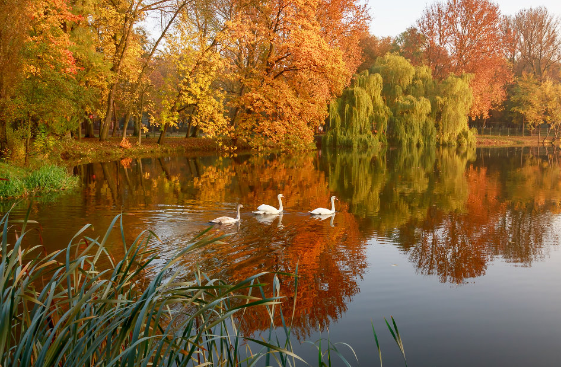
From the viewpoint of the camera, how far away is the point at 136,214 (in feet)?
38.0

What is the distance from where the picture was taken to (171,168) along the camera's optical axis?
23.0 m

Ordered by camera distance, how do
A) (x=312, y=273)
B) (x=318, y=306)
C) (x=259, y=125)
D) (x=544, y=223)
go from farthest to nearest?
(x=259, y=125)
(x=544, y=223)
(x=312, y=273)
(x=318, y=306)

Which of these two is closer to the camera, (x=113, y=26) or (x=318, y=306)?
(x=318, y=306)

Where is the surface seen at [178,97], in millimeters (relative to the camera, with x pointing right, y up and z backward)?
(-6740, 5688, -31865)

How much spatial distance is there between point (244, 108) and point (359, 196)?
19756mm

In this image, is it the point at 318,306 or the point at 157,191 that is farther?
the point at 157,191

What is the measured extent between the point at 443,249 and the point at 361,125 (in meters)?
27.4

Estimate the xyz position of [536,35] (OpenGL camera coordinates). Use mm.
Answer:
(30322, 17572, -54520)

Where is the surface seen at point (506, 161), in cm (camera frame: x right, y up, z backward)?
(1408, 137, -2863)

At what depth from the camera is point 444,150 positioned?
36.9 m

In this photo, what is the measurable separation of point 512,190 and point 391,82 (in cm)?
2389

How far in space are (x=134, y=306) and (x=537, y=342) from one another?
4763 mm

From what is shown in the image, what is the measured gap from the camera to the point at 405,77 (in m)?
38.5

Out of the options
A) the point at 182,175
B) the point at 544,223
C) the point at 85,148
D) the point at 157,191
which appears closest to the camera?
the point at 544,223

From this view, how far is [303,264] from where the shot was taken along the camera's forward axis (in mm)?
7875

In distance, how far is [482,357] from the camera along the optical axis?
4811mm

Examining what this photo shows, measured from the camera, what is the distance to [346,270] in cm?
762

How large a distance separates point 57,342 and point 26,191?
13.1m

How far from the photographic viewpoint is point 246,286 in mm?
2330

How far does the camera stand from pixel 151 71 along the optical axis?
32512 millimetres

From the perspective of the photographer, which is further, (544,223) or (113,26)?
(113,26)

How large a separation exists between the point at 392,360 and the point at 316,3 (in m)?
29.0
